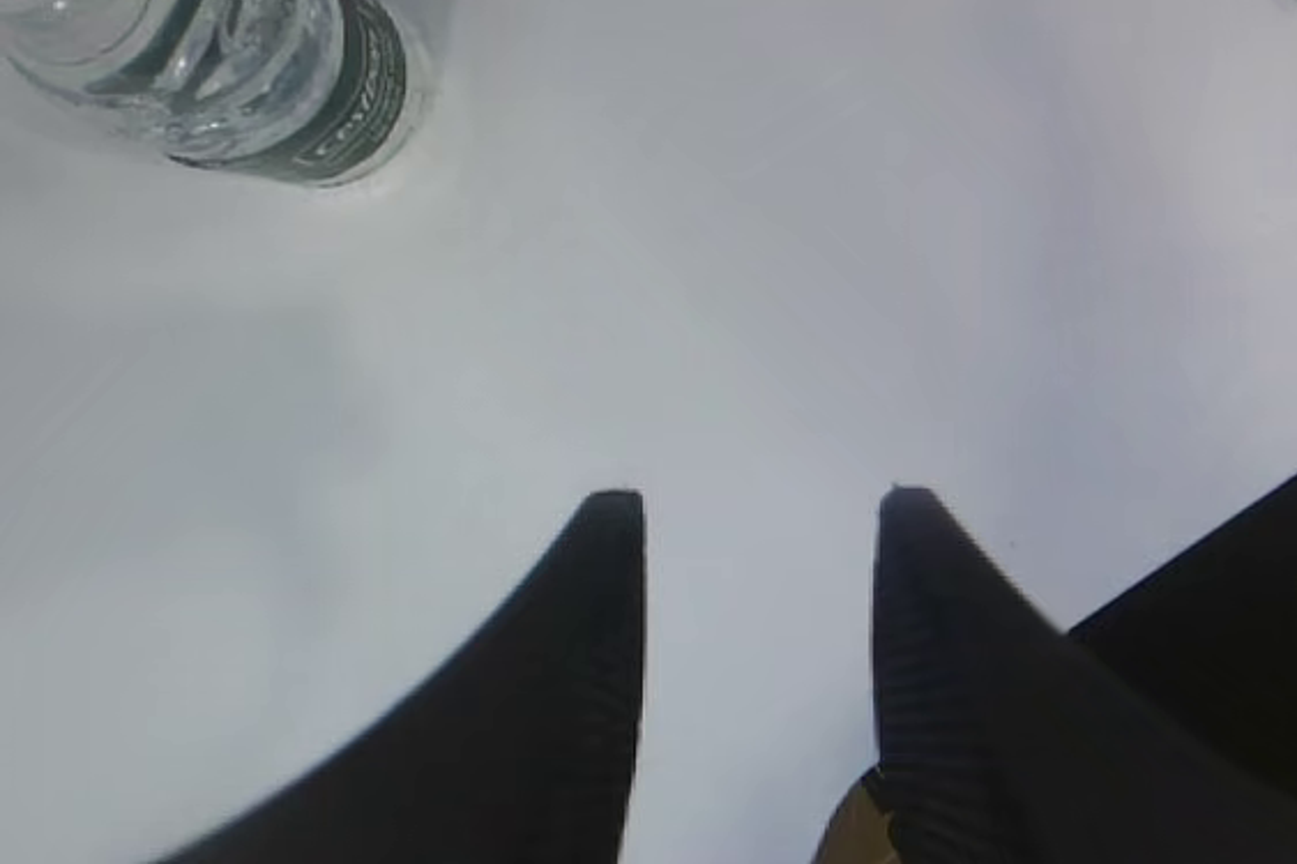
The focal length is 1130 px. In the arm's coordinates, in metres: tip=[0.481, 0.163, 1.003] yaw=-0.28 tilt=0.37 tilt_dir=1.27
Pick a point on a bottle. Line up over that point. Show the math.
Bottle: at (208, 44)
Going straight down, the gripper lands at: (742, 375)
Gap right in the image ≈ -0.107 m
Gap up in the image ≈ 0.075 m
Image right, in the arm's axes = (cos(yaw), sin(yaw)) = (cos(-0.28), sin(-0.28)) = (0.961, -0.276)
Image up, in the arm's axes = (-sin(yaw), cos(yaw)) = (0.276, 0.961)
Move = gap right · image right + gap up · image up = -0.107 · (0.961, -0.276) + 0.075 · (0.276, 0.961) = (-0.082, 0.102) m
Goal = tip + move = (0.481, 0.163) + (-0.082, 0.102) = (0.399, 0.265) m
Length of the move = √((-0.082)² + 0.102²) = 0.131 m
Lined up before moving (within 0.02 m)? 0.131 ≥ 0.02, so no
